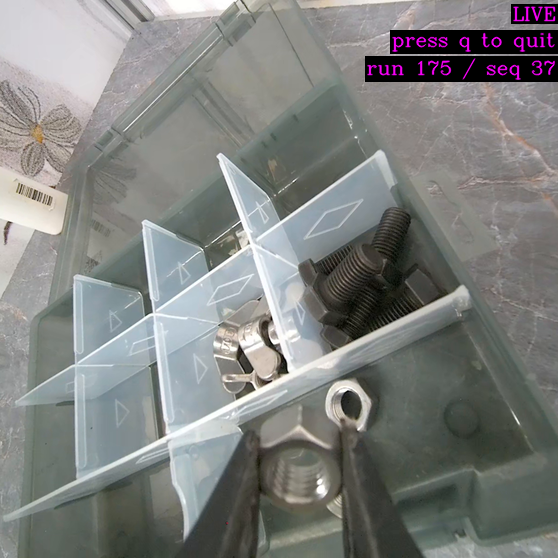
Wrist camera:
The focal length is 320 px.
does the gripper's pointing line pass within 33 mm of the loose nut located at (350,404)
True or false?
false
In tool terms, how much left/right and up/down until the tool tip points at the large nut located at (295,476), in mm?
0 mm to the left and 4 mm down
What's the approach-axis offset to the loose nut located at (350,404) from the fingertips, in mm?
57 mm
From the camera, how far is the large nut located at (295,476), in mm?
91 mm
